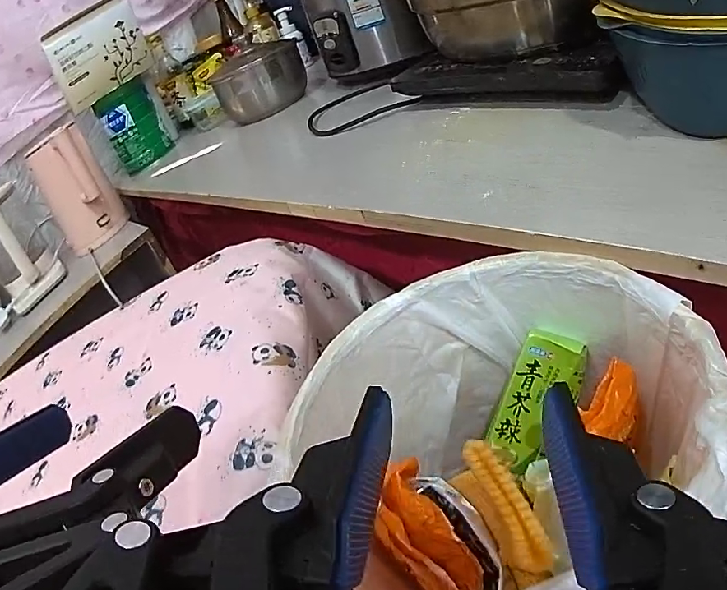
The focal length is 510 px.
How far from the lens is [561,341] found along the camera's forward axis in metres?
0.326

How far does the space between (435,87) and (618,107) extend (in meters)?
0.220

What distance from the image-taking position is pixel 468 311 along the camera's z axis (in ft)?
1.168

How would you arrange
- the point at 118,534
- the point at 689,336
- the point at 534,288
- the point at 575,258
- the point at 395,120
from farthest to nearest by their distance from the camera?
1. the point at 395,120
2. the point at 534,288
3. the point at 575,258
4. the point at 689,336
5. the point at 118,534

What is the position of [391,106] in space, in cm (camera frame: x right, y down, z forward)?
(3.0, -24.0, 62.2)

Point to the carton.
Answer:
[534,398]

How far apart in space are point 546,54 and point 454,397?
37.1 centimetres

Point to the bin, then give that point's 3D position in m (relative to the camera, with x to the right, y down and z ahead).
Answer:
(382, 349), at (0.012, 0.037, 0.350)

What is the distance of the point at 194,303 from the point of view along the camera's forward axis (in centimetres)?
49.0

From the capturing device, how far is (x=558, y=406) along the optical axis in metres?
0.105

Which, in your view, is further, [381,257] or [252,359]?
[381,257]

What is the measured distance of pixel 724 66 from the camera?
10.62 inches

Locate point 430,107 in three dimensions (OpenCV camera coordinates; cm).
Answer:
(7.7, -23.0, 59.3)

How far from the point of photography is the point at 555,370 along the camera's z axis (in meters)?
0.330

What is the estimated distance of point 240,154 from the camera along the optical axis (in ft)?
2.472

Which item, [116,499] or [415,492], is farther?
[415,492]

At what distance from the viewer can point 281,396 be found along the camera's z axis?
338 millimetres

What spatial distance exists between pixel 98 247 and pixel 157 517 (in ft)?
2.524

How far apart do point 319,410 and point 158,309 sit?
289 millimetres
